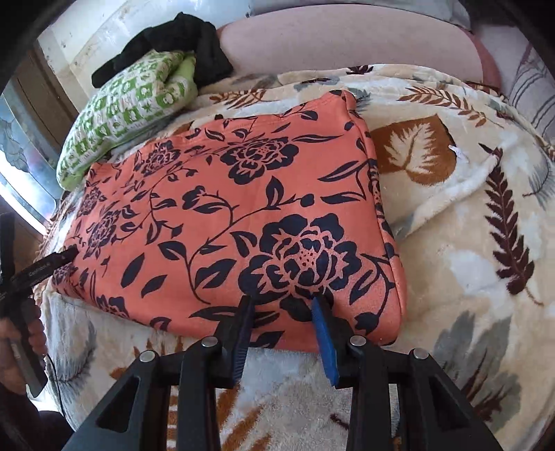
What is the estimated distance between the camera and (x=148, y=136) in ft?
1.246

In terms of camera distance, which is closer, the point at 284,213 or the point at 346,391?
the point at 346,391

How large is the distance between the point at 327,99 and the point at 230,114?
0.171 meters

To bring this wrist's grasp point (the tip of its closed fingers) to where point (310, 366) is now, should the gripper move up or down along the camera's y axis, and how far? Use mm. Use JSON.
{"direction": "down", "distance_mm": 37}

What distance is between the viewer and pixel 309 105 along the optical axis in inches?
8.45

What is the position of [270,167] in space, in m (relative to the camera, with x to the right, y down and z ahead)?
(-0.009, -0.068, 0.179)

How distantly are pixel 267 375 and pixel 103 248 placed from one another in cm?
21.0

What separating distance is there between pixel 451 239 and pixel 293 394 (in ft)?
0.528

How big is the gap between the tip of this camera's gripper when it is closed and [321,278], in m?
0.029

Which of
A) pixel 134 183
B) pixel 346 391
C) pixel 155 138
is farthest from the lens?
pixel 155 138

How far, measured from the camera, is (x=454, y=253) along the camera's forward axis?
12.4cm

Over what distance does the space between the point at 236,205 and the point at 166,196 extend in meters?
0.087

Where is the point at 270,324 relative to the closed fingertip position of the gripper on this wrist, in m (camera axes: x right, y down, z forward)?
(-0.008, 0.009, -0.014)

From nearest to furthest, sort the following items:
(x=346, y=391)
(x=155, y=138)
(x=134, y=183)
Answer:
(x=346, y=391) < (x=134, y=183) < (x=155, y=138)

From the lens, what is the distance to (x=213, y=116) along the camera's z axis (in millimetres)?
296

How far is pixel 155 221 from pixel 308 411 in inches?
7.69

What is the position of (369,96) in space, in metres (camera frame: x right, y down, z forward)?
(0.139, -0.233, 0.255)

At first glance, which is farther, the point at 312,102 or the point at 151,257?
the point at 312,102

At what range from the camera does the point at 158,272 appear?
5.68 inches

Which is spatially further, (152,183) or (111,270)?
(152,183)

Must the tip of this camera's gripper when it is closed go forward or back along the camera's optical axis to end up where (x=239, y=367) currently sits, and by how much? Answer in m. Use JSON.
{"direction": "back", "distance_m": 0.055}

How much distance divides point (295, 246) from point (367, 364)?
8.6 centimetres

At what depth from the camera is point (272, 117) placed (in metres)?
0.238

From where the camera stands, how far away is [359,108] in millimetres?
240

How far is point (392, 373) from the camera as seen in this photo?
6.2 centimetres

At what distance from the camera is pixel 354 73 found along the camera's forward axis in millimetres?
302

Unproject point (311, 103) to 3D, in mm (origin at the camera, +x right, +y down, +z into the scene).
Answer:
(36, -170, 214)
